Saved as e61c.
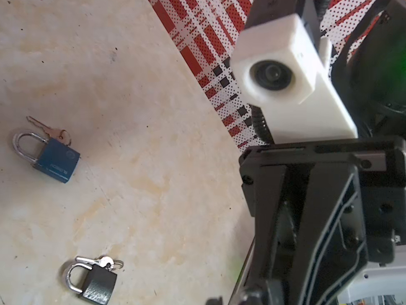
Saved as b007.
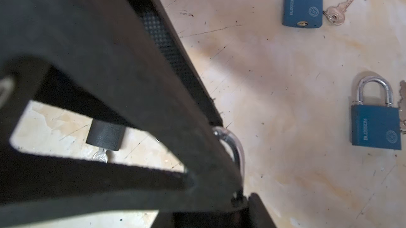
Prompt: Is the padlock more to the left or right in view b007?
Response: right

